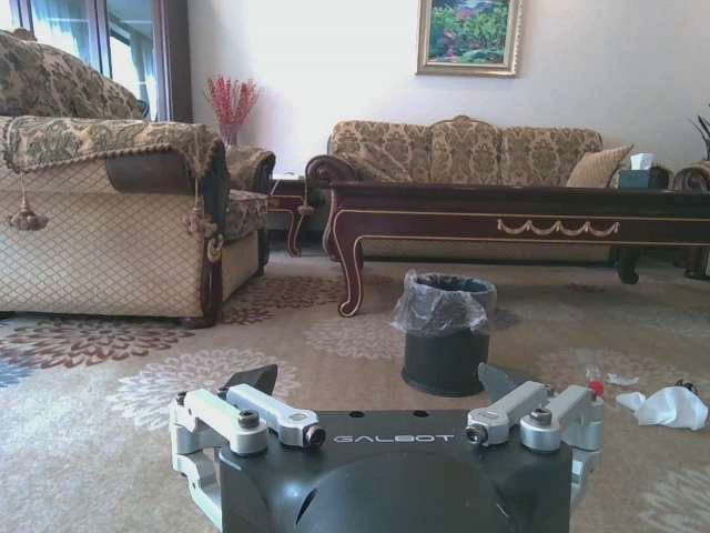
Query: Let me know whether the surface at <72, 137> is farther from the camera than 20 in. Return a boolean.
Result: True
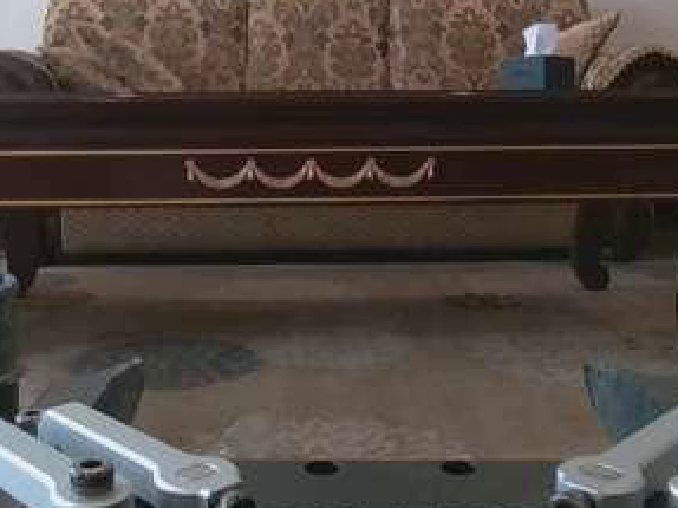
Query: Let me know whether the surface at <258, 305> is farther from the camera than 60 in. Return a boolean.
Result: True
